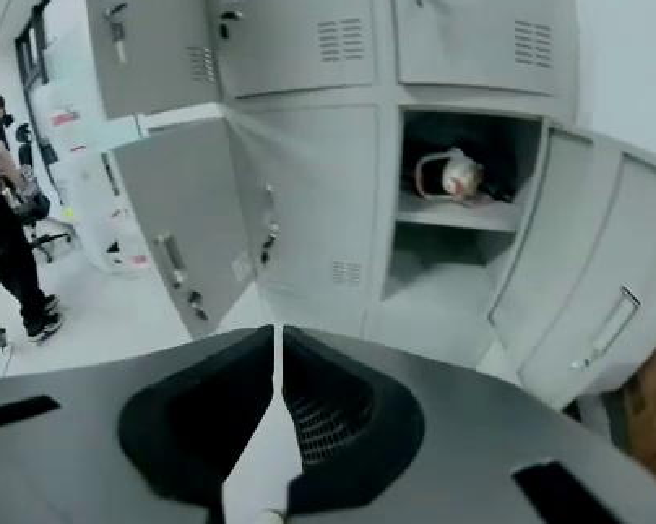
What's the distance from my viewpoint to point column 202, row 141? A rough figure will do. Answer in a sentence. Point column 202, row 141 sits about 360 mm away.
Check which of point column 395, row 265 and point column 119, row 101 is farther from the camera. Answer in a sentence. The more distant is point column 395, row 265.
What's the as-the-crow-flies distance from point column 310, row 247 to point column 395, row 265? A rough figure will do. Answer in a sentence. That's roughly 266 mm.
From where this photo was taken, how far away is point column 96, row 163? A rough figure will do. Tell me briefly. Estimated at 1057 mm.
